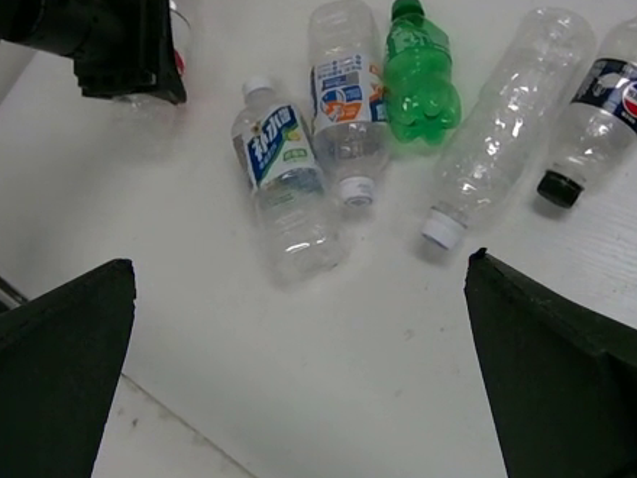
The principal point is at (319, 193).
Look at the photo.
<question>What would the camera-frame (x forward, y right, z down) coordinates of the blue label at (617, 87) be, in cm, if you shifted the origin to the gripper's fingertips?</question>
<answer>[26.7, 22.3, -9.7]</answer>
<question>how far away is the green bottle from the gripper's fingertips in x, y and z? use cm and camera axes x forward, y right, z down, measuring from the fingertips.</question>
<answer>[32.3, 9.0, -10.0]</answer>
